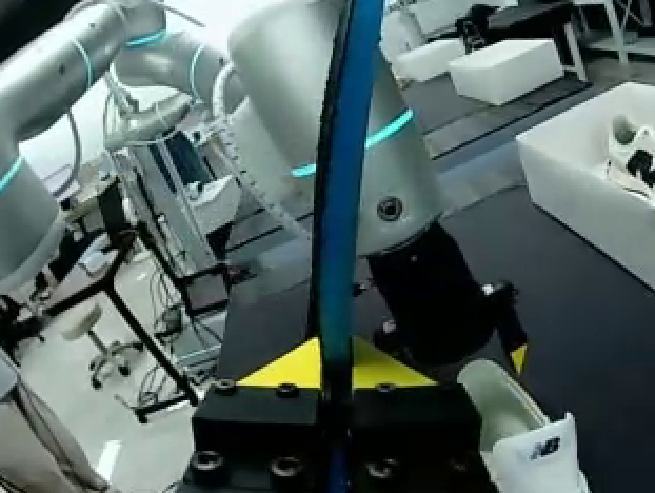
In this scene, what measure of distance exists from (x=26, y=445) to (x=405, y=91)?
2248 mm

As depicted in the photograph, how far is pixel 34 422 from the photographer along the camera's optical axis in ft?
3.503

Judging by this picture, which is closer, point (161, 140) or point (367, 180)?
point (367, 180)

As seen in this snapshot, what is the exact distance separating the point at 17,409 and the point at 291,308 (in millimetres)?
920

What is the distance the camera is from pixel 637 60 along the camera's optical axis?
307.4 centimetres

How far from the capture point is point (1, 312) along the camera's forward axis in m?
3.433

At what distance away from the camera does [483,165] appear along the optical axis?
103.9 cm

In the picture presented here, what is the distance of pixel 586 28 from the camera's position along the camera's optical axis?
3950 mm

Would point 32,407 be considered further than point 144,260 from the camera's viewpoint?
No

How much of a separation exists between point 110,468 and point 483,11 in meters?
4.721

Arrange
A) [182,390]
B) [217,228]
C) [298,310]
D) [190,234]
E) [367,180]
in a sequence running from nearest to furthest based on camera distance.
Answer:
[367,180] < [298,310] < [182,390] < [190,234] < [217,228]

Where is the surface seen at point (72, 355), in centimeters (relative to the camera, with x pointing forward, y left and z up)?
(305.6, 201.7, -93.8)

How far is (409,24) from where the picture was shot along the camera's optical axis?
3.593 metres

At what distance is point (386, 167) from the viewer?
0.933ft

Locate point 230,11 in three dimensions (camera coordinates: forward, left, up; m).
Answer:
(4.124, 1.053, 2.449)

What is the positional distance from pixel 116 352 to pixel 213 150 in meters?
2.434

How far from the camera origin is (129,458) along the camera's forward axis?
71.27 inches

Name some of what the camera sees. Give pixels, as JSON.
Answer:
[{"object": "insole", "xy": [344, 188]}]
